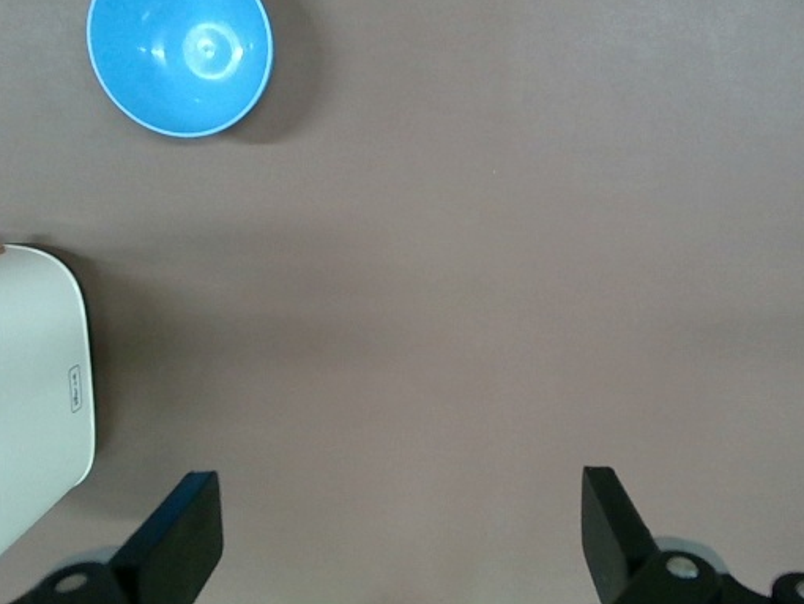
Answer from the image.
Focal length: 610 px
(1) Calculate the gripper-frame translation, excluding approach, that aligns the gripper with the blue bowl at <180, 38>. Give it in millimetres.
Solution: Left by 196 mm, up by 199 mm
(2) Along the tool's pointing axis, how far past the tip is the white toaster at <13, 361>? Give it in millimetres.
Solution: 276 mm
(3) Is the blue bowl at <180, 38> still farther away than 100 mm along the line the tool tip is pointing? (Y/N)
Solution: Y
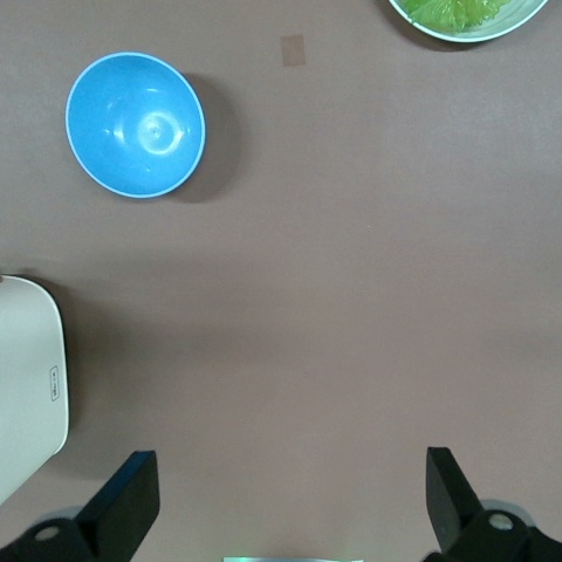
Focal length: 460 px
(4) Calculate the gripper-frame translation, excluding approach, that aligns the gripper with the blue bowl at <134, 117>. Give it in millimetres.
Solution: Left by 187 mm, up by 209 mm
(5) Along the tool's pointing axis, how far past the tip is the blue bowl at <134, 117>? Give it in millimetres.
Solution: 323 mm
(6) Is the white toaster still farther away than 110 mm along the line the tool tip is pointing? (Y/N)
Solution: Y
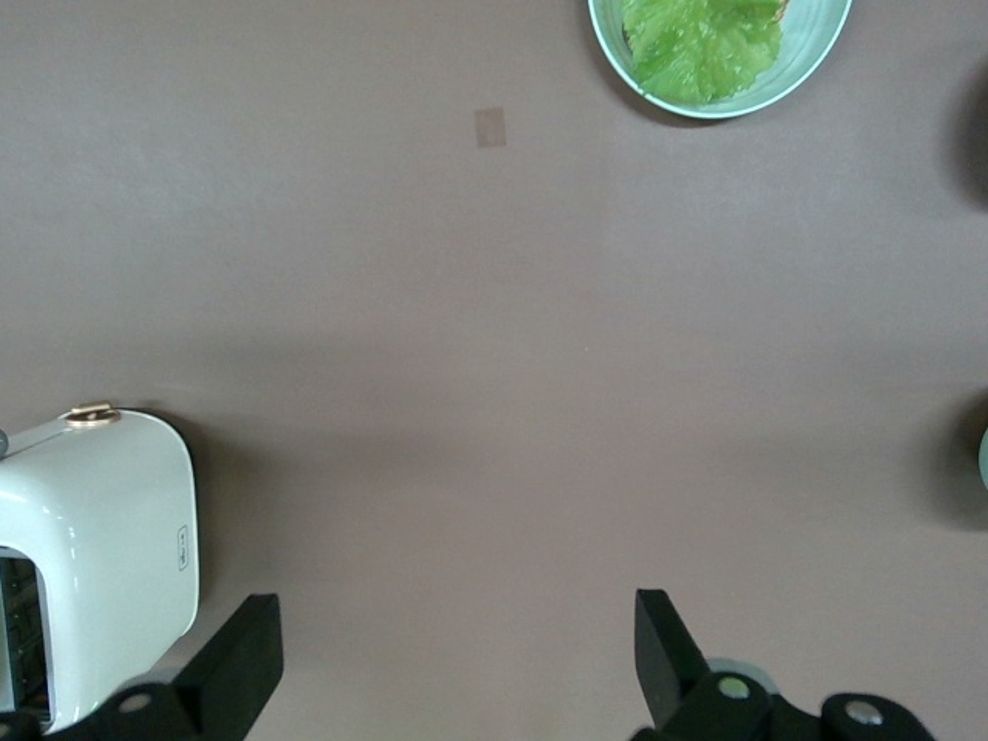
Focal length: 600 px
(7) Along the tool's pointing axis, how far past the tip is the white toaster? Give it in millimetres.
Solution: 269 mm
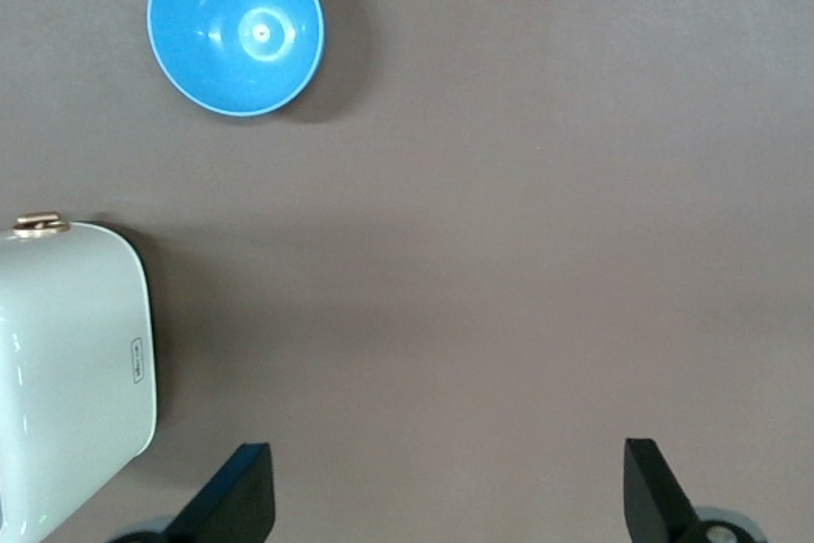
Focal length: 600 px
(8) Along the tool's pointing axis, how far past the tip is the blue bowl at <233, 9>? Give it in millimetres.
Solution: 335 mm
